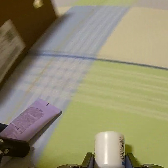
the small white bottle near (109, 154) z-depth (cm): 12.3
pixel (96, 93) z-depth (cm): 22.3
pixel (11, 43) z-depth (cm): 28.8
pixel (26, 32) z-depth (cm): 31.6
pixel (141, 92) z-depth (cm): 20.7
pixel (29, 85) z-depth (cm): 26.9
